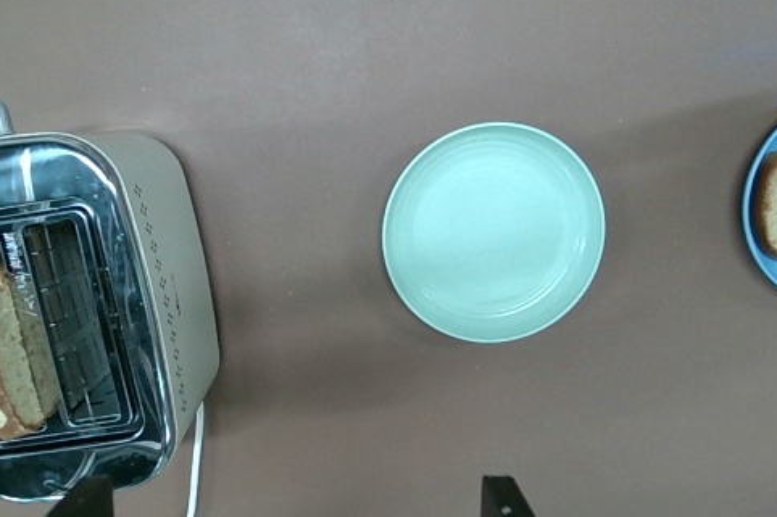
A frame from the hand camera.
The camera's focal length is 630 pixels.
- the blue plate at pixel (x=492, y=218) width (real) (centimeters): 19.9
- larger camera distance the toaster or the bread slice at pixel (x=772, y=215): bread slice
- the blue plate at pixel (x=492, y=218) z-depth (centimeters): 57.1
